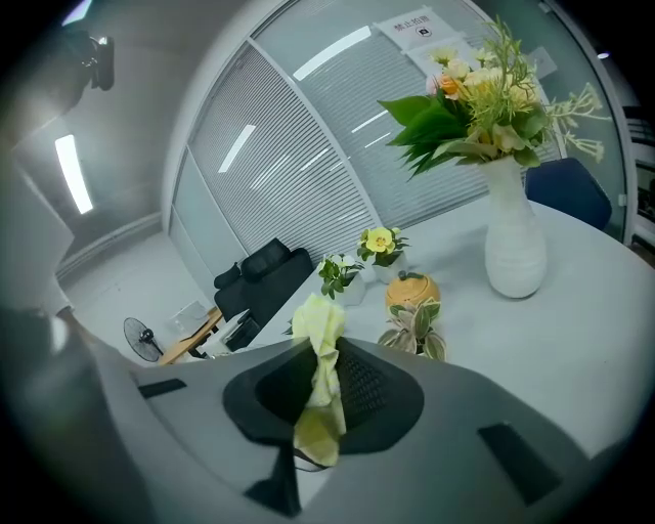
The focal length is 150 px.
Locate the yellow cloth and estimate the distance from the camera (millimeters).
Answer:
[321, 339], 98 millimeters

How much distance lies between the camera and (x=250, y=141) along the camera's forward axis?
807 mm

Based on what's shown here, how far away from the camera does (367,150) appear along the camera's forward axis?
621 mm

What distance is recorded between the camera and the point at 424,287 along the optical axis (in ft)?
0.749

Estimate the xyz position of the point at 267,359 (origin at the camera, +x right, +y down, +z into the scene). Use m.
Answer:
(-0.028, 0.048, 0.066)

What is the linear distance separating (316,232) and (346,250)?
0.209m

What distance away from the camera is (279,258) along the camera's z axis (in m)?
0.975

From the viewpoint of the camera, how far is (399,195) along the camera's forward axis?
0.663 m

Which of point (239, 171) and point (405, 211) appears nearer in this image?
point (405, 211)

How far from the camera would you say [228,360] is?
60mm

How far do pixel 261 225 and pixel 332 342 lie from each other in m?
1.151

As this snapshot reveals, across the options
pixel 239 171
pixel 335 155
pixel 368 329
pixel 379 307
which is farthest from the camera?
pixel 239 171

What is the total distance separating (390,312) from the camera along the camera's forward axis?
0.198 metres

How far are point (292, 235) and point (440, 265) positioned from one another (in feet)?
2.861

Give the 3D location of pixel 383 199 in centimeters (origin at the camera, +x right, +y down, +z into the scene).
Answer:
(28.6, -30.9, 70.2)

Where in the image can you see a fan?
(147, 340)

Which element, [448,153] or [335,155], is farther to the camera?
[335,155]

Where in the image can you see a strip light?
(74, 174)

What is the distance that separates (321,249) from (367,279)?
1.751 ft

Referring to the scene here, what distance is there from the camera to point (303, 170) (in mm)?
782
